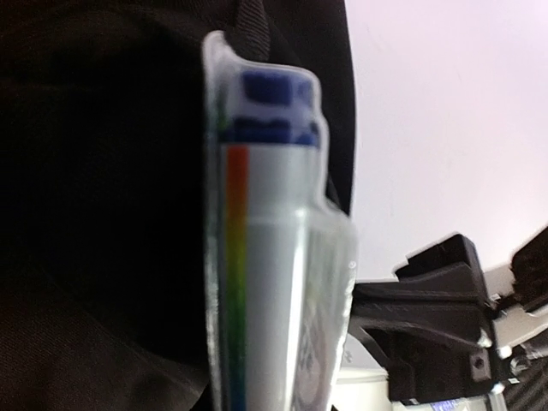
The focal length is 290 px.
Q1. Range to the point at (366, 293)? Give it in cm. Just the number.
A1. 11.6

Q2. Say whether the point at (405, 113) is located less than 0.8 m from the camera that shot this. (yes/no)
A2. Yes.

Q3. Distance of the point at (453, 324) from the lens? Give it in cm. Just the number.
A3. 11.3

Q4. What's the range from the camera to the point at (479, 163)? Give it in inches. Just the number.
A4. 18.9

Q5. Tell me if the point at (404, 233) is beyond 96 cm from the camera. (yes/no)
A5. No.

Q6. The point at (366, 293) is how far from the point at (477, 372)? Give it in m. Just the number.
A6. 0.096

